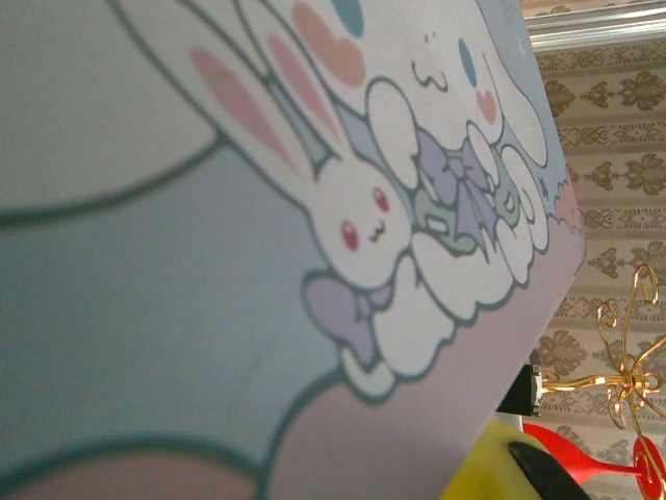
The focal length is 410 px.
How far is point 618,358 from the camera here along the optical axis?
0.596 m

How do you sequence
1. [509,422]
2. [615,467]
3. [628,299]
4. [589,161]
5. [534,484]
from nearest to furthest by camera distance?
[534,484] → [509,422] → [615,467] → [628,299] → [589,161]

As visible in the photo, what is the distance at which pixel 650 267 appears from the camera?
1.975 feet

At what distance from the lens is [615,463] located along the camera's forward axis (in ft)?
1.887

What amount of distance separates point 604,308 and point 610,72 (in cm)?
39.3

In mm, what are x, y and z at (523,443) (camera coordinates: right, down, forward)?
(29, 30, 62)

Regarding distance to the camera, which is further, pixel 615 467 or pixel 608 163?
pixel 608 163

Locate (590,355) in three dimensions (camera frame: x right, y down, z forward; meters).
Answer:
(0.384, 0.159, 0.607)

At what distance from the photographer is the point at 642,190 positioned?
2.058 feet

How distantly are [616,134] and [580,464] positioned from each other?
0.504m

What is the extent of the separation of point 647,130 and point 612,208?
139mm

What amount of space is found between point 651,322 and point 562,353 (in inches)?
5.28

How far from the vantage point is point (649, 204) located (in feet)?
2.038

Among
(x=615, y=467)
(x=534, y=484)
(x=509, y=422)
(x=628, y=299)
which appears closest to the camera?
(x=534, y=484)

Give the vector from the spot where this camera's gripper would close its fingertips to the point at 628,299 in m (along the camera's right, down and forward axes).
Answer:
(0.439, 0.039, 0.514)

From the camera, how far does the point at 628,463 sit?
1.873ft

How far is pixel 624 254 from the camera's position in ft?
2.028

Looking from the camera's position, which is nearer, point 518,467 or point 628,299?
point 518,467

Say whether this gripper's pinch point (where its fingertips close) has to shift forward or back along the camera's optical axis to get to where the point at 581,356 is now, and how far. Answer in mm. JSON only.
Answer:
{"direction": "forward", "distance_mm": 516}

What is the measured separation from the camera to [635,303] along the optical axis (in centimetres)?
60.5

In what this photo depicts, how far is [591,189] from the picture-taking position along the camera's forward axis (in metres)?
0.646

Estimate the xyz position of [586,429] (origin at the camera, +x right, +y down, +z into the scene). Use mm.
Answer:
(369, 264, 592)

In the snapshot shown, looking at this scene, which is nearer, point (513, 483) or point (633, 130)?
point (513, 483)

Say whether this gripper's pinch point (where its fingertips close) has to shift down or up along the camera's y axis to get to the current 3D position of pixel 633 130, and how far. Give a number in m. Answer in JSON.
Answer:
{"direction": "up", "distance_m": 0.227}

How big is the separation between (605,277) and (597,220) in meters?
0.091

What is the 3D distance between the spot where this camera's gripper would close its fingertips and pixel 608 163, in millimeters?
725

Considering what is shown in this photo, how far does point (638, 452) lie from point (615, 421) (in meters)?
0.056
